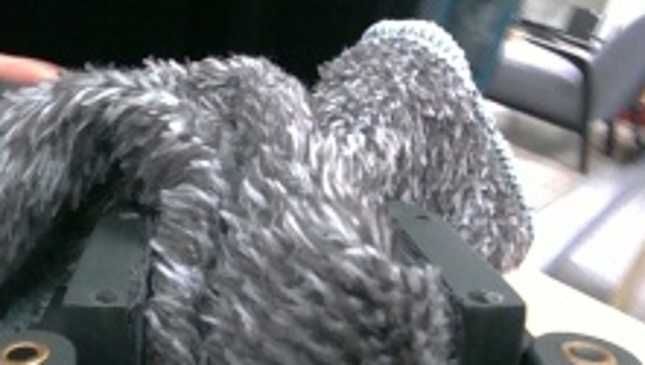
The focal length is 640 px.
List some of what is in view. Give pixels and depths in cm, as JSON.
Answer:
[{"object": "grey fluffy cloth", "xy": [255, 302], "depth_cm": 7.5}]

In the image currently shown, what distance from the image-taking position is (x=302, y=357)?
73 millimetres

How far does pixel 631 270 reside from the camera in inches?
64.51

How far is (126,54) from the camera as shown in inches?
53.97

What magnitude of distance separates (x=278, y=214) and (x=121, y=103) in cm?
2.9

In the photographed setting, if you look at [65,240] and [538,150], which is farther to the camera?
[538,150]

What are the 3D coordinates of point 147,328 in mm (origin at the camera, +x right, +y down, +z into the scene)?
(-21, 18, 74)

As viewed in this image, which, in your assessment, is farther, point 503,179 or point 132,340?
point 503,179

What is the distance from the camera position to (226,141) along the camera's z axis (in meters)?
0.088

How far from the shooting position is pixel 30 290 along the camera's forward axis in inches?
3.56

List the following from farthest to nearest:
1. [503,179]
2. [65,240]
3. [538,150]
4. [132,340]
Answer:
[538,150]
[503,179]
[65,240]
[132,340]

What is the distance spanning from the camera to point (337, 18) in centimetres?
151.5

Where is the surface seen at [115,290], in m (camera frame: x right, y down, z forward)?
(-0.024, 0.013, 0.072)

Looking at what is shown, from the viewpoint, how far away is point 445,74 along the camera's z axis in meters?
0.119

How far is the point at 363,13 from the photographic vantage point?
1.495 meters

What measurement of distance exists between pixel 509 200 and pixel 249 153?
0.203 feet
